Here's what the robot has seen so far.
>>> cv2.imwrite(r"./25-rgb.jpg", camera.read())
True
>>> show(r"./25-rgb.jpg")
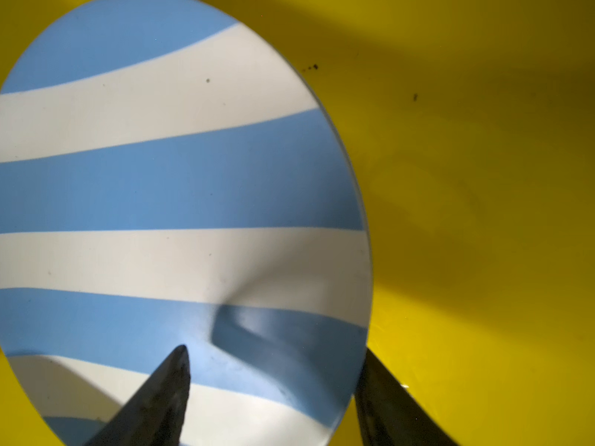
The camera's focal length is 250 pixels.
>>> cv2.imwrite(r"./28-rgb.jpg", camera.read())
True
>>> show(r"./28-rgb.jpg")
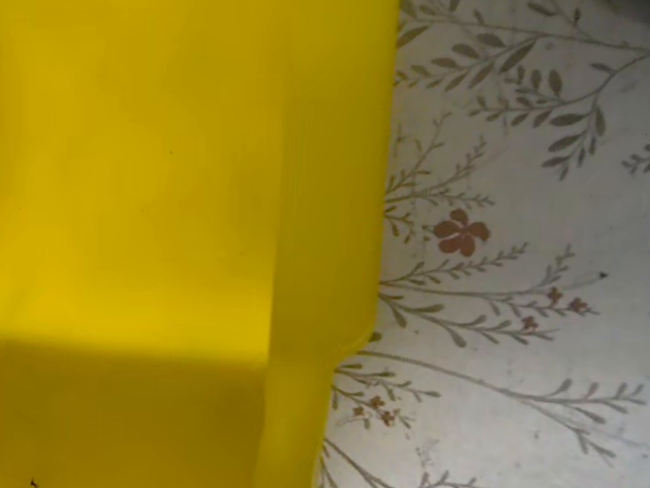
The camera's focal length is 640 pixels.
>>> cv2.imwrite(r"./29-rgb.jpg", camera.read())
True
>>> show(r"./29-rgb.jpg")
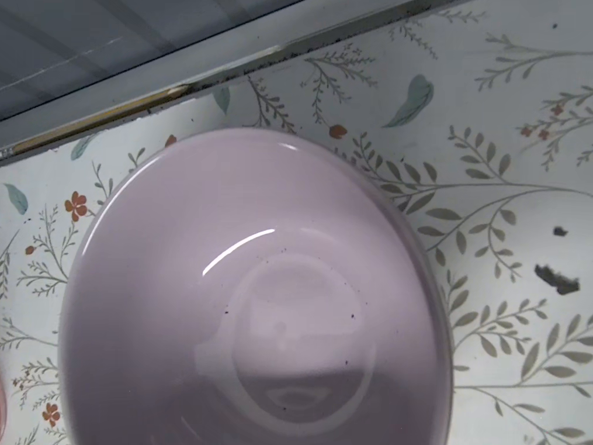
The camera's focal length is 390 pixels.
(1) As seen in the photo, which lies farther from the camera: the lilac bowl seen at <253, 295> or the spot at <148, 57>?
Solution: The spot at <148, 57>, it's more distant.
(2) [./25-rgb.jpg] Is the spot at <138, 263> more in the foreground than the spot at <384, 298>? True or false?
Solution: True.
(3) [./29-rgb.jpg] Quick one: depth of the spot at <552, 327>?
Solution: Somewhere near 149 mm.
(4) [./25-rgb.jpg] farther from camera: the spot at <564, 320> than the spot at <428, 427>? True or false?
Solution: True.
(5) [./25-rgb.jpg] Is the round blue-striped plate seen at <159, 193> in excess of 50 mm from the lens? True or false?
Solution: True.
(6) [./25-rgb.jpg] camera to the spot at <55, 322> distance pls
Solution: Maybe 117 mm.
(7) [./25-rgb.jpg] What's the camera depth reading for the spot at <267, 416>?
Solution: 100 mm.
